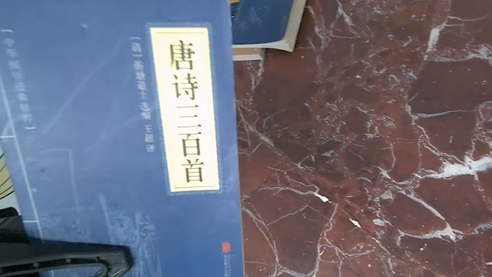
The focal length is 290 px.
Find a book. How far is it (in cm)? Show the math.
Location: (106, 73)
Edge pixels: (4, 153), (236, 139)
Size in the image = √((236 - 4)² + (153 - 139)²) = 232 px
Actual size ≈ 13.0 cm
Distance from the camera = focal length · actual size / size in the image = 290 · 13.0 / 232 = 16.2 cm
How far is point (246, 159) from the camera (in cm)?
46.5
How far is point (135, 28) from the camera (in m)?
0.159
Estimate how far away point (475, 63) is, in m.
0.353
